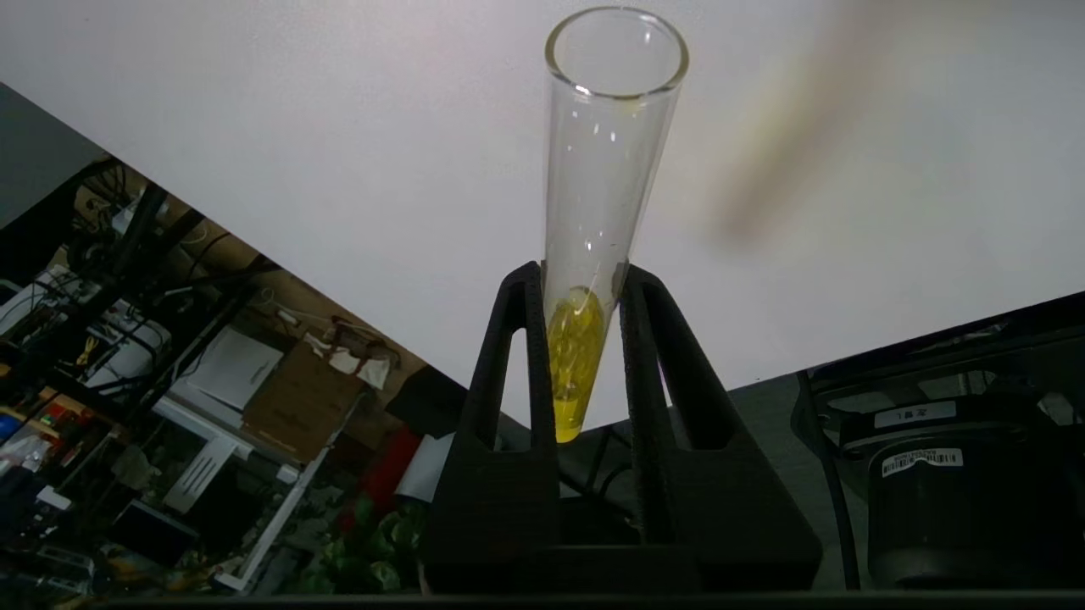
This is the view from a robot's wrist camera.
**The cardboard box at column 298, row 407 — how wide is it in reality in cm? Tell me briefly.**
Around 33.9 cm across.

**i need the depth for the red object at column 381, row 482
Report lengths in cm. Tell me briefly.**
Somewhere near 234.9 cm.

